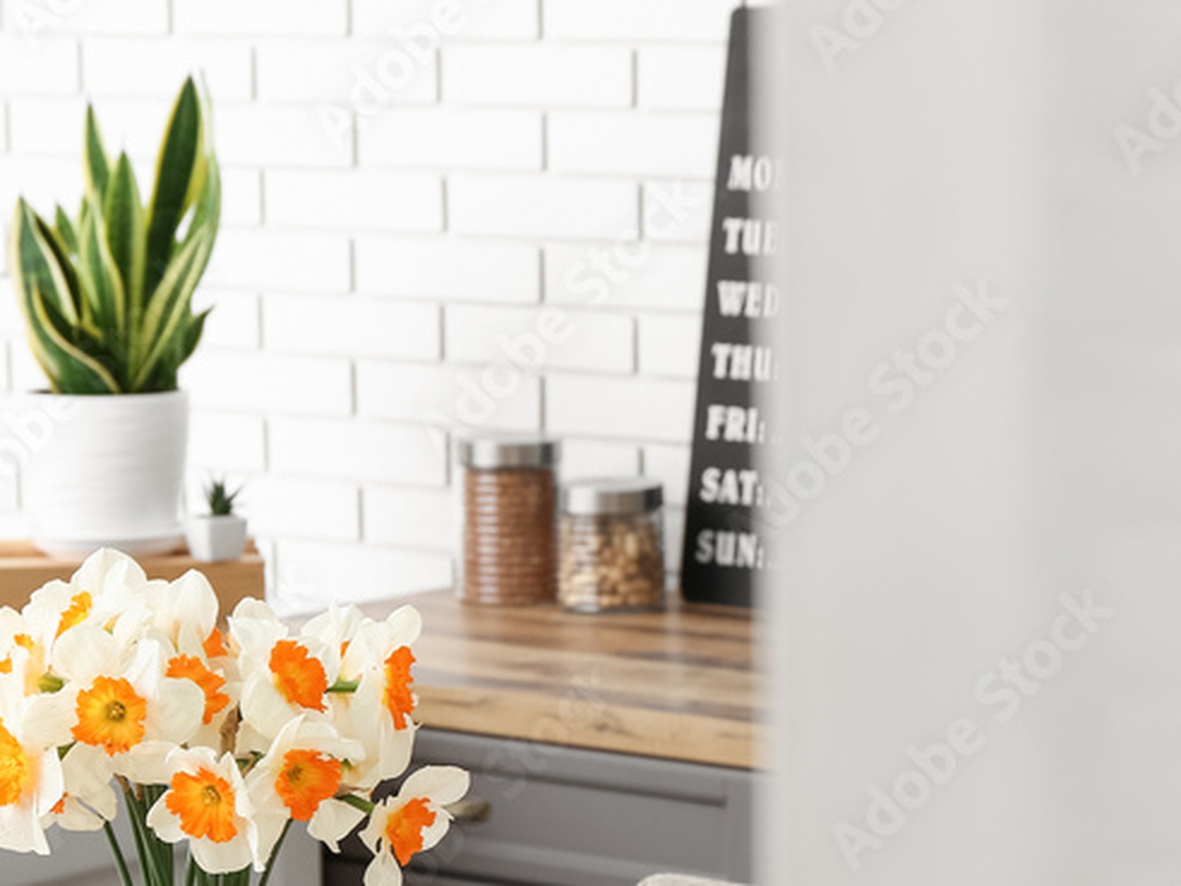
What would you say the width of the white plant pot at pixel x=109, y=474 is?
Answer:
About 18 centimeters
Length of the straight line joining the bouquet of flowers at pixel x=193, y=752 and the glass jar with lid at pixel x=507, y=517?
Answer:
About 168 centimeters
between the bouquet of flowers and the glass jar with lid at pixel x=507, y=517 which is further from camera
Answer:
The glass jar with lid
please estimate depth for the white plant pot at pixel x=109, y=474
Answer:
About 384 centimeters
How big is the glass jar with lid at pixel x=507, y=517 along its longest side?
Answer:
About 17 centimeters
